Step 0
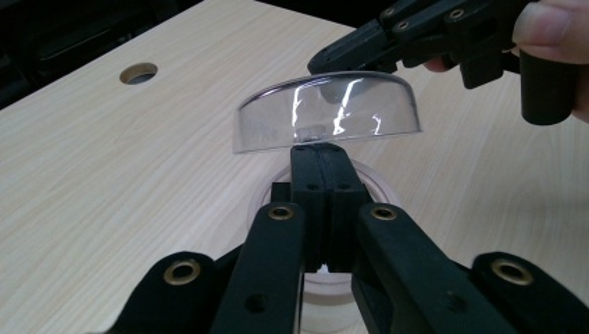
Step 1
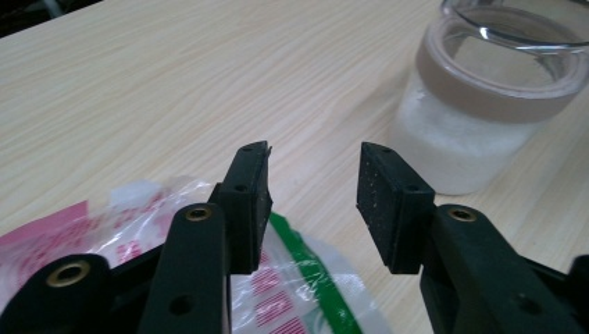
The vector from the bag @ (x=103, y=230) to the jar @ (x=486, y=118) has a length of 206 millimetres.
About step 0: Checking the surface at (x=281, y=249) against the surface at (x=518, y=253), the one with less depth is the surface at (x=281, y=249).
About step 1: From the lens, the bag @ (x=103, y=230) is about 160 millimetres away.
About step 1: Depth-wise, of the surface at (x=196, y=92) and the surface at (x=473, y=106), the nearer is the surface at (x=473, y=106).
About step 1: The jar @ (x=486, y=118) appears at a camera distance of 148 millimetres.
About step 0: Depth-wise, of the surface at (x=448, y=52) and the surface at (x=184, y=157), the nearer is the surface at (x=448, y=52).
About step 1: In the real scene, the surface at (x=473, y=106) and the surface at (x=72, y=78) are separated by 343 millimetres, point to point.
